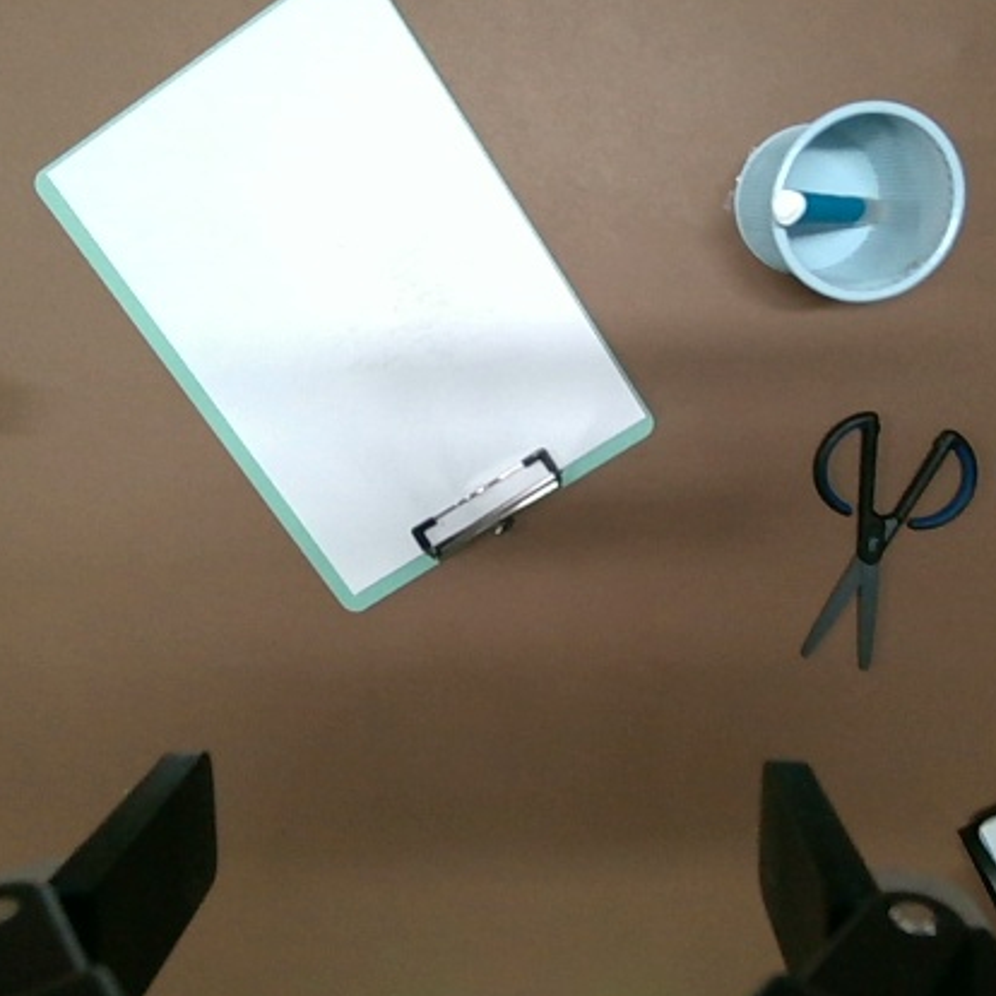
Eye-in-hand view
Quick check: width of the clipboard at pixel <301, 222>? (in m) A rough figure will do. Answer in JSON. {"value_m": 0.31}
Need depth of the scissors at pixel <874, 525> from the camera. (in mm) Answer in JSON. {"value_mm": 562}
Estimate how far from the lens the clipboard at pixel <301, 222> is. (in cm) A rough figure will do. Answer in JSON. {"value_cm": 52}
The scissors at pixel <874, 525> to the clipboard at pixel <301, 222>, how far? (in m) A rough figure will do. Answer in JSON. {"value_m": 0.38}
